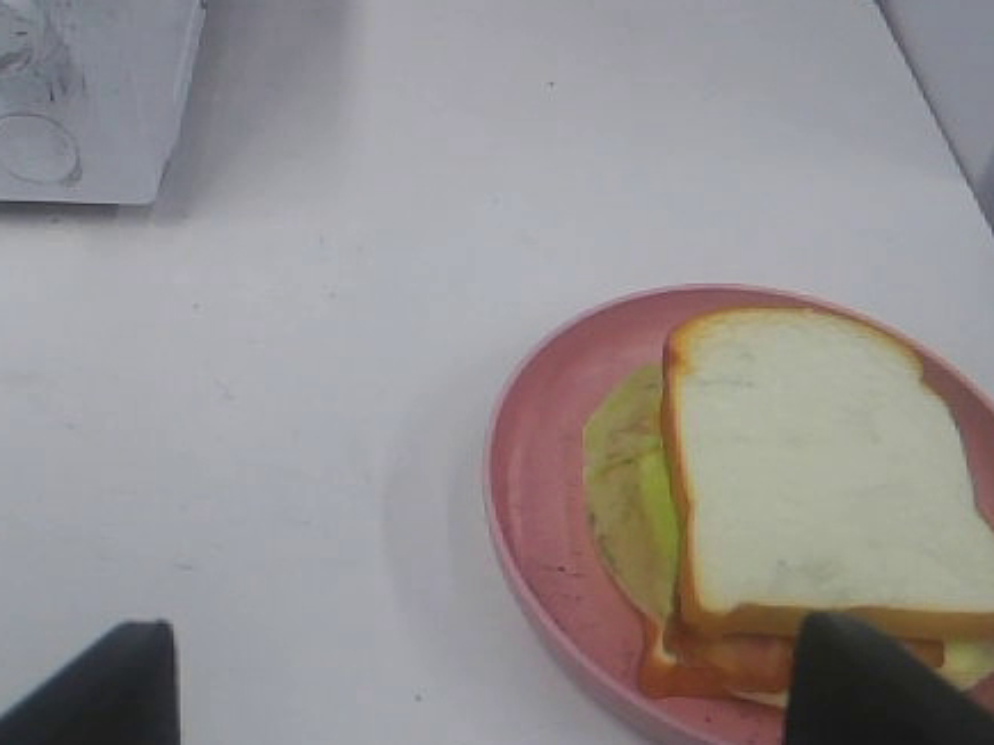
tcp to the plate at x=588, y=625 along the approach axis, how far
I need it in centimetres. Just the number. 24.5
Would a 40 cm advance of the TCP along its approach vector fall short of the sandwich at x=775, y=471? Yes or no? no
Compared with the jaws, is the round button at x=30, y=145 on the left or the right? left
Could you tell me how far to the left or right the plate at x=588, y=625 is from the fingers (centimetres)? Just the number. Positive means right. +4.2
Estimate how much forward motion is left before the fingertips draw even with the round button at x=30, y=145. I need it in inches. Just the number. 15.2
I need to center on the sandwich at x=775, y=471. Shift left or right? right
